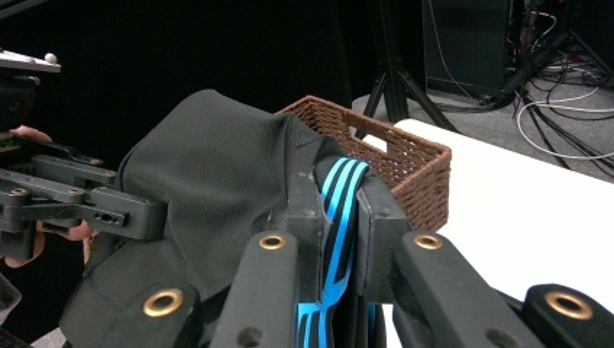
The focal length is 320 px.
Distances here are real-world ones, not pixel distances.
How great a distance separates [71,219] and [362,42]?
60.00 inches

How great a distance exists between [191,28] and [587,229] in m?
1.10

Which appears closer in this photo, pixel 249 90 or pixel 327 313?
pixel 327 313

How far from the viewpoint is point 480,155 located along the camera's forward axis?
0.49m

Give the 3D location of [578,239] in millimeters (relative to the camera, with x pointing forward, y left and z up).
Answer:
(333, -290, -71)

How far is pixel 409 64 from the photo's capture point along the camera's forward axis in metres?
1.50

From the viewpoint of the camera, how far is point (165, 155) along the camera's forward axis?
17.7 centimetres

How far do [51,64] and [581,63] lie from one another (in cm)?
202.3

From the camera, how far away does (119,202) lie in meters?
0.17

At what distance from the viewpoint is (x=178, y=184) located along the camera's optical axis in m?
0.17

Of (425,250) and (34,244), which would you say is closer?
(425,250)

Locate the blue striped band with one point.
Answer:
(341, 218)

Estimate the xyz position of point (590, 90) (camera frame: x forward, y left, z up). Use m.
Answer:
(1.376, -1.248, 0.363)

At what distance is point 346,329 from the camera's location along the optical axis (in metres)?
0.09

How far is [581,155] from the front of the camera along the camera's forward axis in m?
1.15

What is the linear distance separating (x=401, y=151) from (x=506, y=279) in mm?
177

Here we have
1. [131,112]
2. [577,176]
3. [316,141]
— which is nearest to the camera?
[316,141]

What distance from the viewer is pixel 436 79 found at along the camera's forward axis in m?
1.55
